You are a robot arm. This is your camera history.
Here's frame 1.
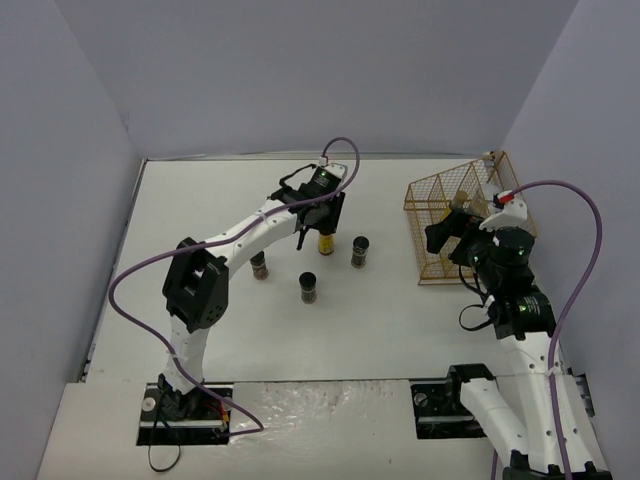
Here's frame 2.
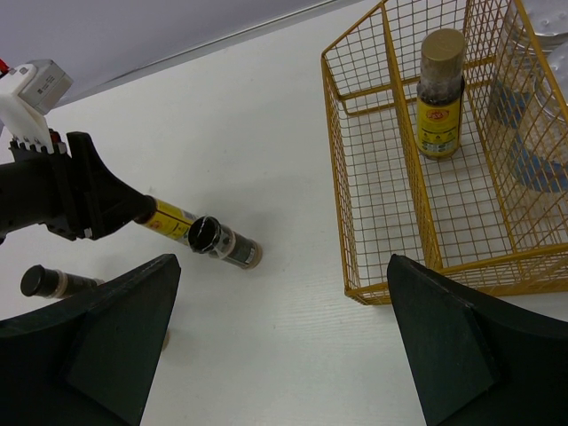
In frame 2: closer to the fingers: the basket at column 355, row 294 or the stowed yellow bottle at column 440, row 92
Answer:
It would be the basket.
